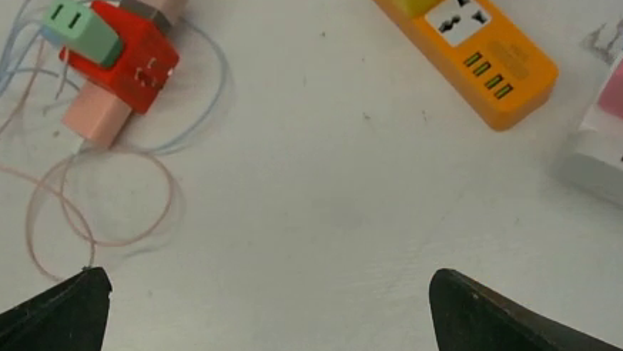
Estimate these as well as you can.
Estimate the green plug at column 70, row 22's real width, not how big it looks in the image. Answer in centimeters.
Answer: roughly 3.0 cm
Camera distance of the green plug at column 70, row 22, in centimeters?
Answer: Close to 38.5 cm.
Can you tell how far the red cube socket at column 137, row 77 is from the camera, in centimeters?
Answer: Maybe 44.2 cm.
